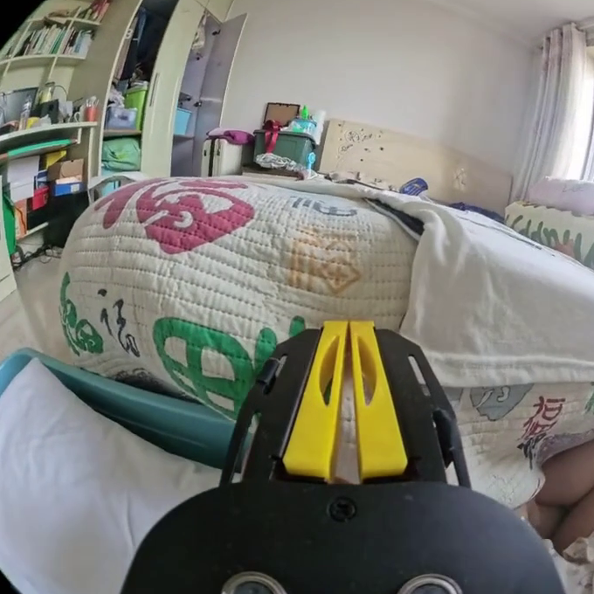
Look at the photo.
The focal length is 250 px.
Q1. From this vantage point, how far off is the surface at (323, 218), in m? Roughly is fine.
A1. Roughly 0.31 metres.

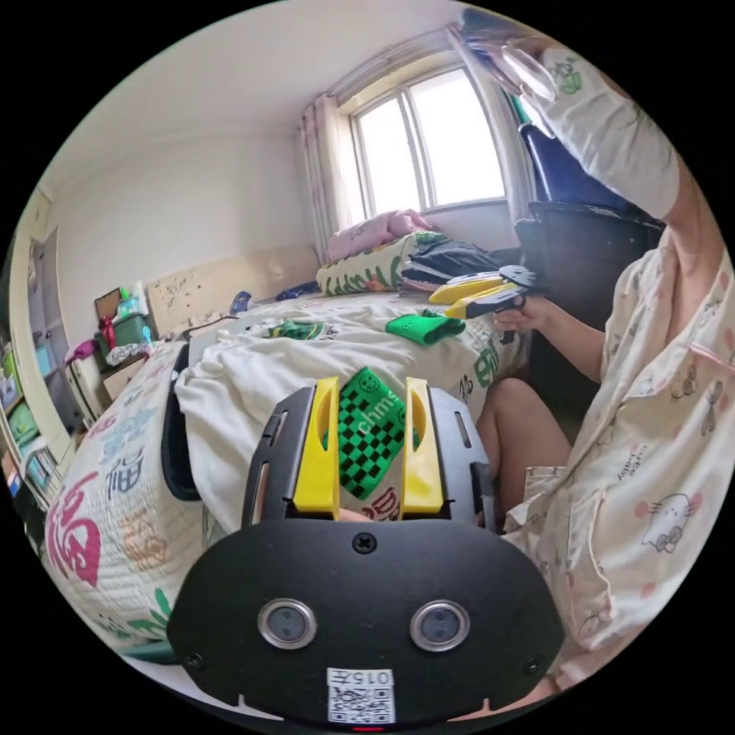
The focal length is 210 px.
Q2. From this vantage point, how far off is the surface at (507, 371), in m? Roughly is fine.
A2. Roughly 0.68 metres.

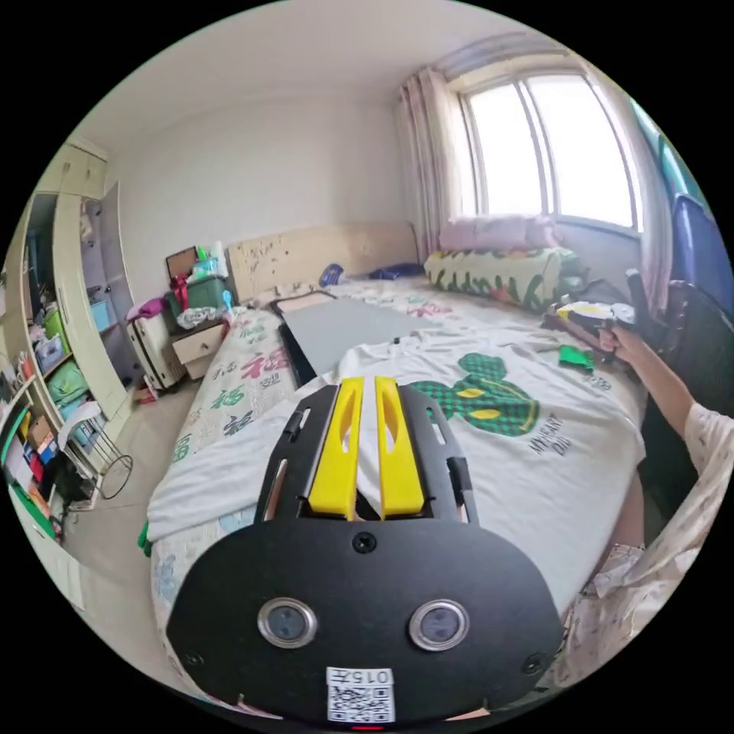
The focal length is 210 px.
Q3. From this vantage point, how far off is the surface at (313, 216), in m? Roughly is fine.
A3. Roughly 2.07 metres.

